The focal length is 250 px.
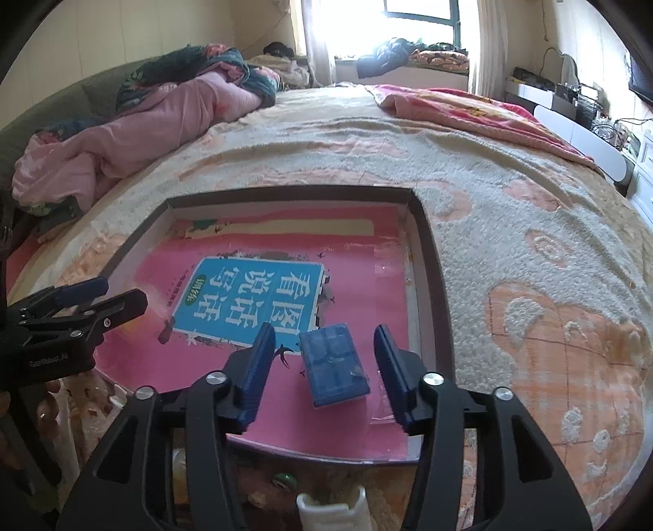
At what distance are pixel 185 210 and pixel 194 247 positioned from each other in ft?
0.24

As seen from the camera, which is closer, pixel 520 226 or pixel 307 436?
pixel 307 436

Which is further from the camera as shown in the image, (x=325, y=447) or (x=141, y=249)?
(x=141, y=249)

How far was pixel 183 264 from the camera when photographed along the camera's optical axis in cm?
23.1

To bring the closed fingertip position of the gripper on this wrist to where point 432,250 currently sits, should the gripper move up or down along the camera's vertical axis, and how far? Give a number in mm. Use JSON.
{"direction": "up", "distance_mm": 49}

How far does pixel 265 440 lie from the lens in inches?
4.63

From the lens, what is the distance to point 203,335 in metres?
0.17

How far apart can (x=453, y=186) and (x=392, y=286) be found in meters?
0.21

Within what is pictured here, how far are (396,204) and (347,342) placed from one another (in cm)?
16.1

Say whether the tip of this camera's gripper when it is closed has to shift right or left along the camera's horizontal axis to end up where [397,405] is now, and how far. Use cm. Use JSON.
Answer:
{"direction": "right", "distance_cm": 2.4}

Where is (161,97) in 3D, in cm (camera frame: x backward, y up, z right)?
(-53.4, 55.1, -52.2)

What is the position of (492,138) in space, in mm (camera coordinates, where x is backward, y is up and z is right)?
(-471, 335, 434)

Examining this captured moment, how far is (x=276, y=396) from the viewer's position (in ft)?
0.45

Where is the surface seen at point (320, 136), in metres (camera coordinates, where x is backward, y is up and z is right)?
(-0.467, 0.272, -0.007)

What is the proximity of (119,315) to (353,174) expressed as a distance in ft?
1.06

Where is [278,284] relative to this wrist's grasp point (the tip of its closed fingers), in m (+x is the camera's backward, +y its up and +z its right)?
(-0.070, 0.024, -0.037)

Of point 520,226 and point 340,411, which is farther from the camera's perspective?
point 520,226

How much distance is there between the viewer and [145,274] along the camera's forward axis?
22.7 cm

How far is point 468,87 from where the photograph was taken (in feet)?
5.64

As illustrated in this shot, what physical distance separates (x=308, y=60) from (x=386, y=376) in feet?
8.58

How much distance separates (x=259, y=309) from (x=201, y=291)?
62 millimetres

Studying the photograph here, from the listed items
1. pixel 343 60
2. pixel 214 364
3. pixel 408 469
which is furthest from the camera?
pixel 343 60

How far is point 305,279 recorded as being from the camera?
0.658 ft

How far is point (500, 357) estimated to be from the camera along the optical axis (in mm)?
135

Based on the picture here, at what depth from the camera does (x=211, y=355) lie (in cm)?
15.8

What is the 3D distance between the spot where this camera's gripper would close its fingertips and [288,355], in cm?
4.3

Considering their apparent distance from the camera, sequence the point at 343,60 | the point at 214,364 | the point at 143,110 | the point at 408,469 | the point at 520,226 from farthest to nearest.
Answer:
the point at 343,60
the point at 143,110
the point at 520,226
the point at 214,364
the point at 408,469
